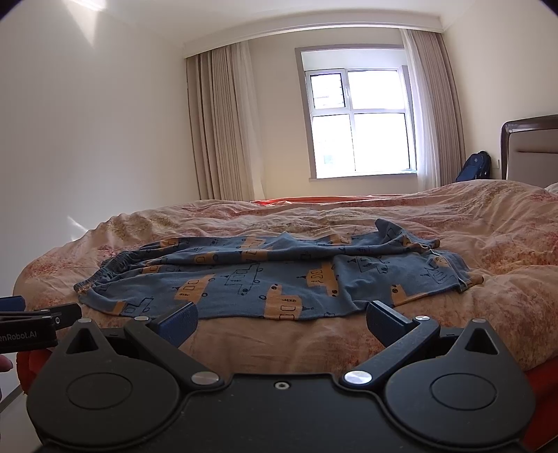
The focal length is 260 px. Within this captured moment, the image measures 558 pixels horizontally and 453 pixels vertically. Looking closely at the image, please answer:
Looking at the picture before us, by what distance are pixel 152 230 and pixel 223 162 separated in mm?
2374

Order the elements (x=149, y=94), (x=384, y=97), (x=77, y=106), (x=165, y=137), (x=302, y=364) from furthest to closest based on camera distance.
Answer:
(x=384, y=97) > (x=165, y=137) > (x=149, y=94) > (x=77, y=106) > (x=302, y=364)

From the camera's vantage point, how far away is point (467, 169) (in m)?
2.050

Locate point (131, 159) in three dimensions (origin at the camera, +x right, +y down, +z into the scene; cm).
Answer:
(-125.9, -67.7, 184.4)

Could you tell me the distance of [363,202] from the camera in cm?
77.6

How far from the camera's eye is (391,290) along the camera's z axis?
0.938ft

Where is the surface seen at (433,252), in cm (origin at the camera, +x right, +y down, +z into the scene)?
(23.8, 1.9, 36.3)

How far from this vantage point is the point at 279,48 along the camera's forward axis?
2.503 metres

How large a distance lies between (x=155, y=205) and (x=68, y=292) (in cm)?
202.3

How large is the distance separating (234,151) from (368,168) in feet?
5.982

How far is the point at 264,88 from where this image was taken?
269.0 centimetres

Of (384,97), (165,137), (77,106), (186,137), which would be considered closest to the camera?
(77,106)

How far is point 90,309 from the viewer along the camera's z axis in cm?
30.9

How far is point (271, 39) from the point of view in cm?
246.1

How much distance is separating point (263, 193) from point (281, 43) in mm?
1892

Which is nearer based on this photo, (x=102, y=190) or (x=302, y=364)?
(x=302, y=364)

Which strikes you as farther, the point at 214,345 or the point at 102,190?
the point at 102,190

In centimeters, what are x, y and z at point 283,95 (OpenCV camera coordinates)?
(0.9, -167.3, 268.8)

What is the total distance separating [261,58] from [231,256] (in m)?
3.091

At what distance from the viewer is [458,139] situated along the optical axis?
90.85 inches

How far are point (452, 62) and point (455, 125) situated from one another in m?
0.807

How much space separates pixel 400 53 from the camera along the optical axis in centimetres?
242.2
